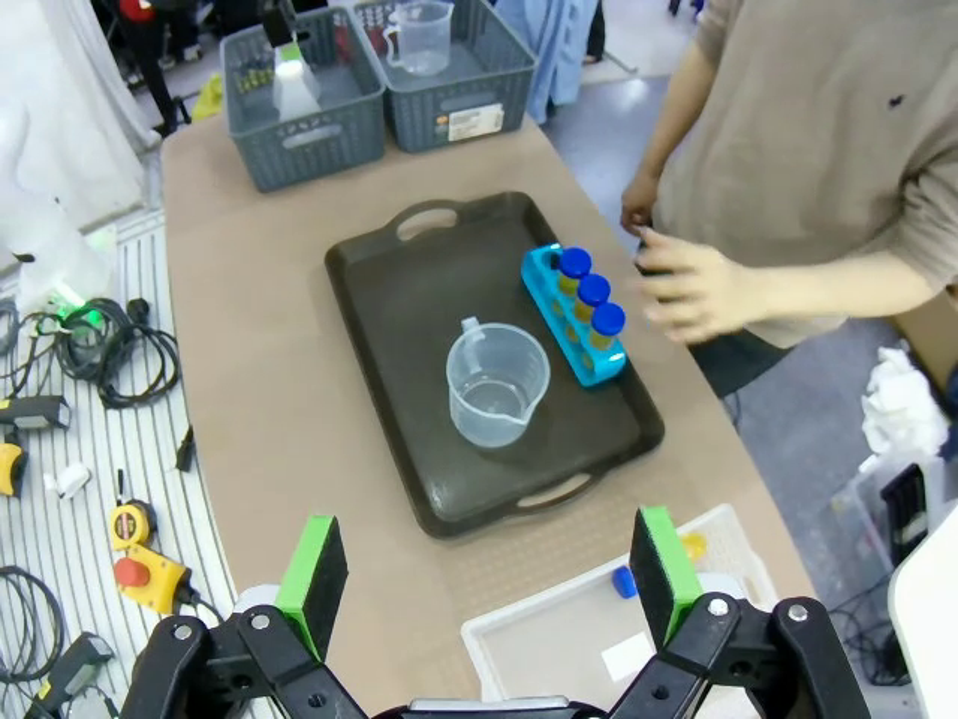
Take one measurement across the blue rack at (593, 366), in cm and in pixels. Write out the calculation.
Real span ≈ 17.5 cm
Edge pixels: (536, 249), (609, 378)
Span in the image = √((609 - 536)² + (378 - 249)²) = 148 px
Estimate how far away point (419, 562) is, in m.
0.533
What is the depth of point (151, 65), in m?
1.628
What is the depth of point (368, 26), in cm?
81.3
